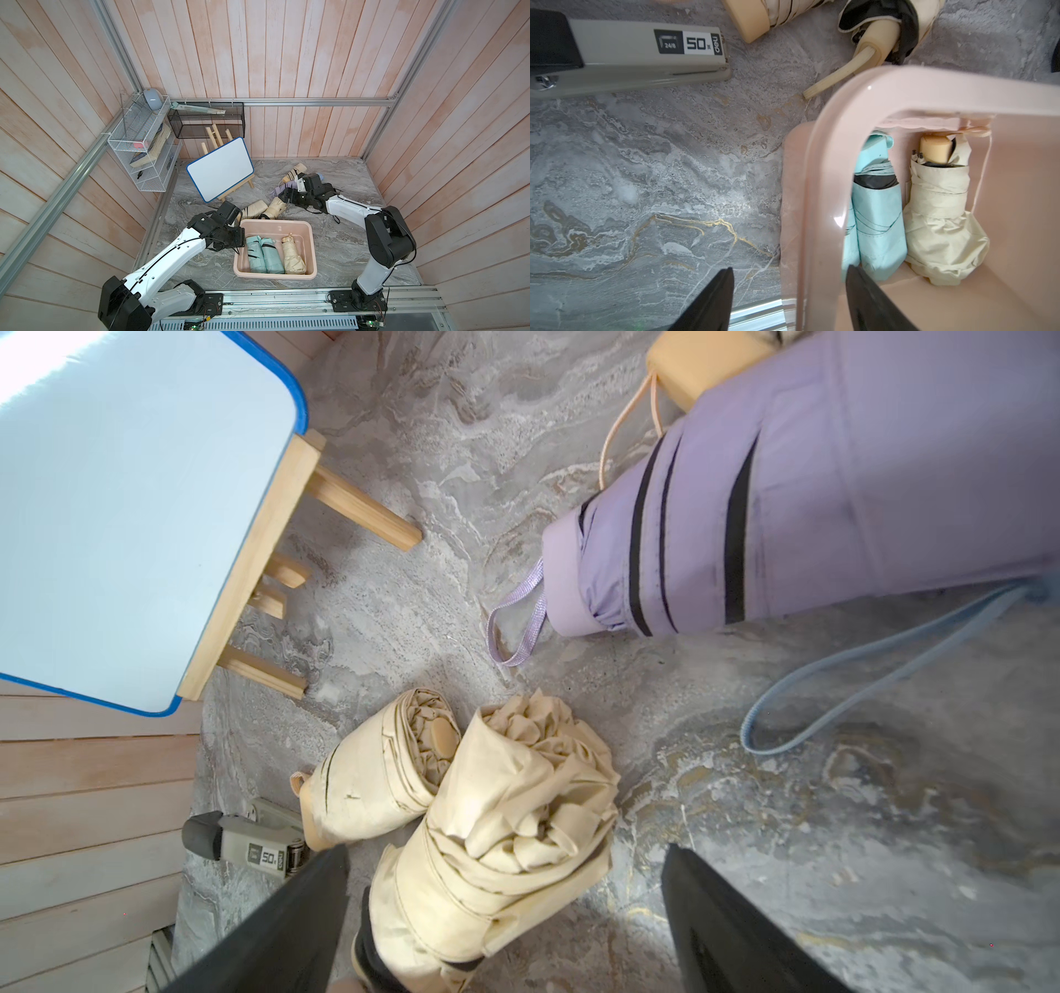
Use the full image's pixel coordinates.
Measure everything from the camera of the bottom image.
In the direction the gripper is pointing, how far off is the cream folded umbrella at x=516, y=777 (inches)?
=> about 1.4 in
